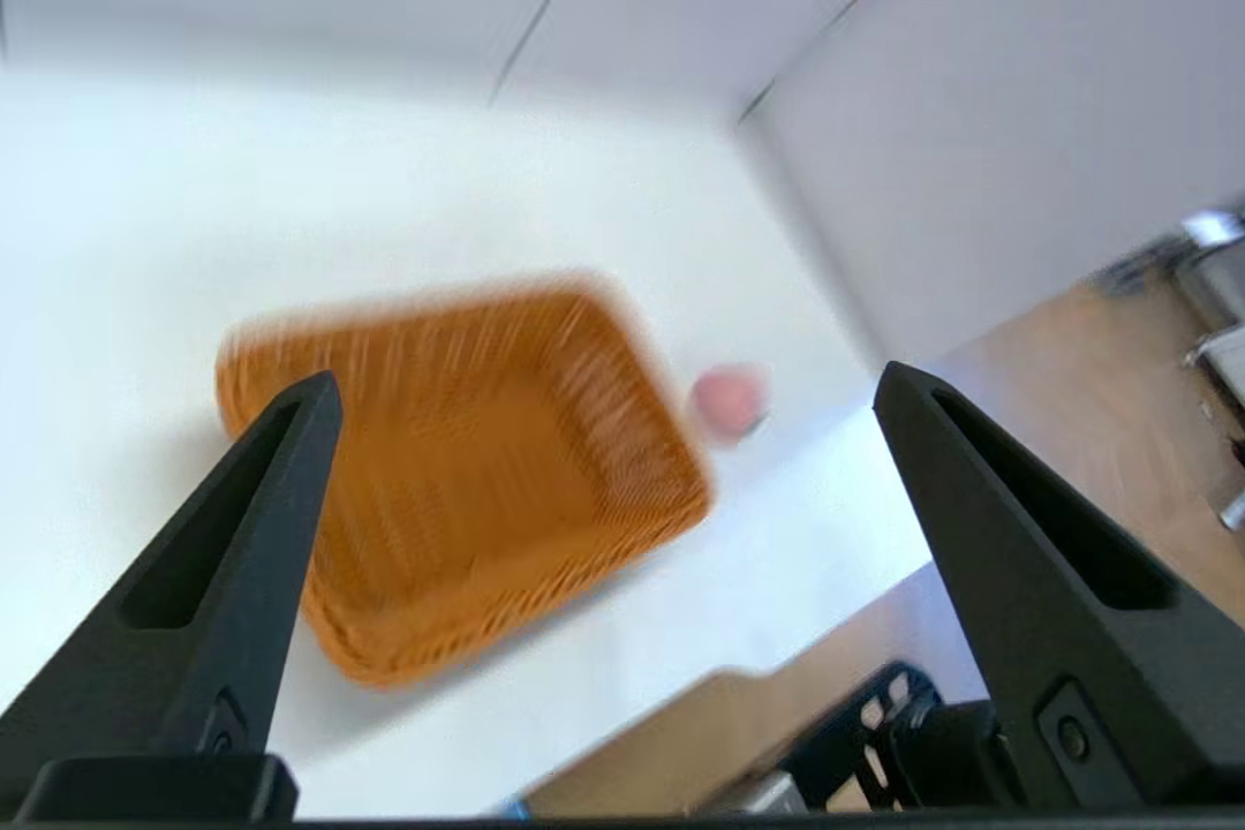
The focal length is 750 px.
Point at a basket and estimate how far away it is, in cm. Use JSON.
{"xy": [514, 480], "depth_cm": 56.1}
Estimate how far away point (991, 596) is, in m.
0.093
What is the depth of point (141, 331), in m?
0.454
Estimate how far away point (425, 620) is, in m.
0.453
